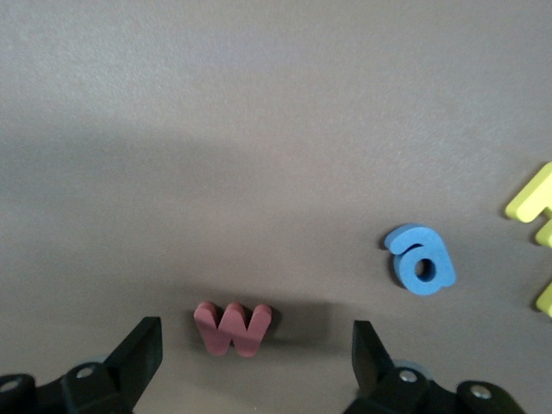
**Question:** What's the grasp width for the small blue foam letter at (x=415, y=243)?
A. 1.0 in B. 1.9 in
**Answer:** A

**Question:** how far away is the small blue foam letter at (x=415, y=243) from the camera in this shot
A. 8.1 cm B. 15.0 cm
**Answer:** B

